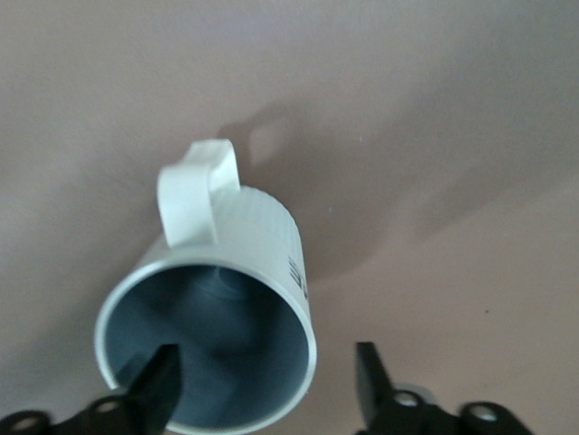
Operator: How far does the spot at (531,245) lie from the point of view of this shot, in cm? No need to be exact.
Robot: 24cm.
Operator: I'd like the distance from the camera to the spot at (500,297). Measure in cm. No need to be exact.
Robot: 25cm.
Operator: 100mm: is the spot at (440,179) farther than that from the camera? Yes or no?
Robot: Yes.
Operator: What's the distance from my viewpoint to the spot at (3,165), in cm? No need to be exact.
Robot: 22cm.
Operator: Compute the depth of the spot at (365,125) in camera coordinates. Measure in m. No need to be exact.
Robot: 0.21m.
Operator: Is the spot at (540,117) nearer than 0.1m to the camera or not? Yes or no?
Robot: No.
